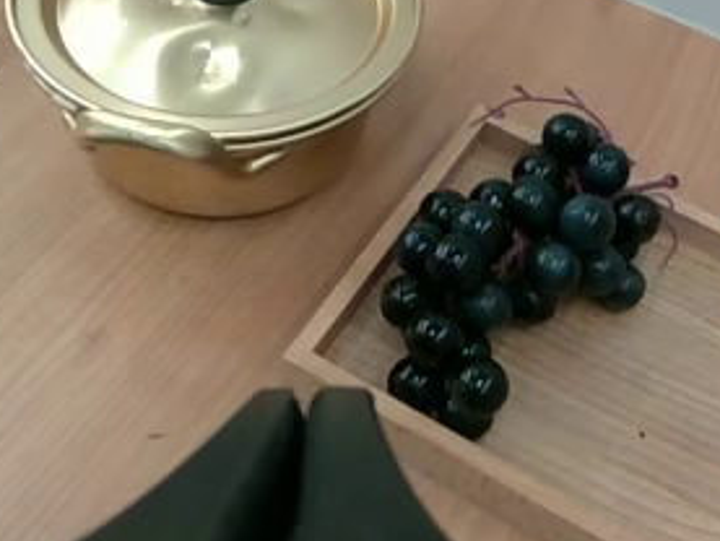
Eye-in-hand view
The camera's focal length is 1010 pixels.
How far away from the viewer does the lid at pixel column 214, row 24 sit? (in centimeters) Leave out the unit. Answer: 40.1
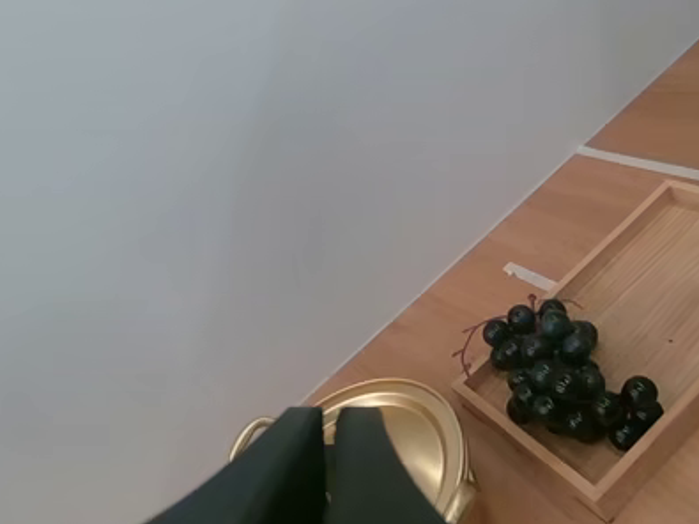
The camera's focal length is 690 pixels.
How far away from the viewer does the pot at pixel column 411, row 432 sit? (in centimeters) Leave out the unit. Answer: 45.5
